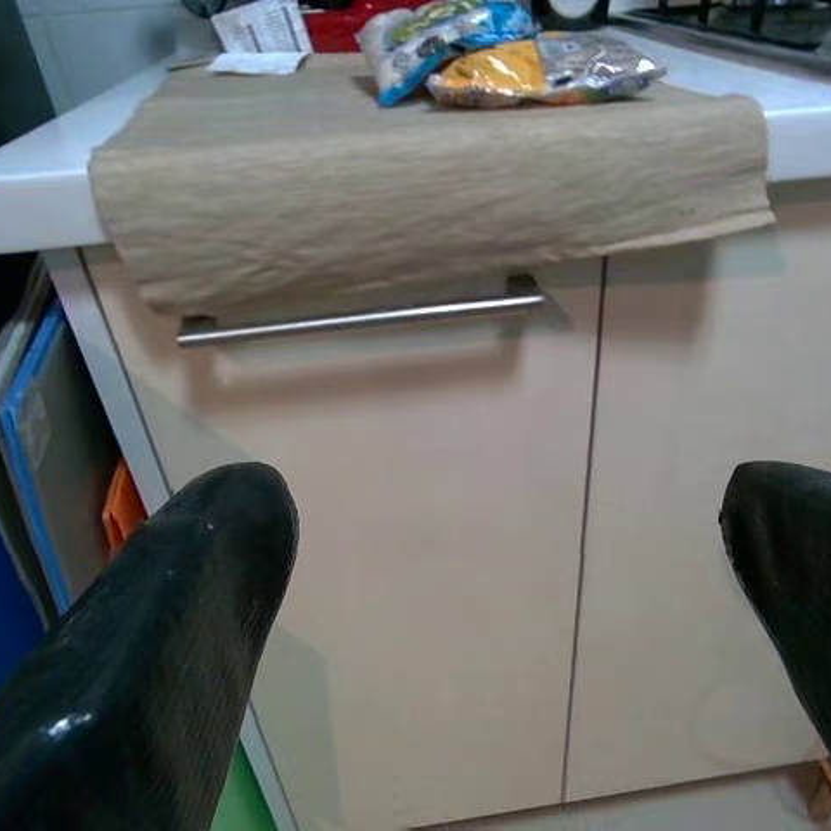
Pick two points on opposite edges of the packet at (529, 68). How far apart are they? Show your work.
Physical size ~ 12.0 cm
Edges: (438, 73), (657, 63)
Size in pixels = sqrt((657 - 438)**2 + (73 - 63)**2) = 219 px
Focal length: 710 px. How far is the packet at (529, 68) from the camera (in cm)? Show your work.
Distance = focal length * physical size / size in pixels = 710 * 12.0 / 219 = 38.9 cm
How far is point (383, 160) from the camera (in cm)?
34.2
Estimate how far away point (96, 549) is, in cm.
41.4
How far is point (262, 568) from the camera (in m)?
0.087
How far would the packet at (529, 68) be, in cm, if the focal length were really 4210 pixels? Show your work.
Distance = focal length * physical size / size in pixels = 4210 * 12.0 / 219 = 230.7 cm
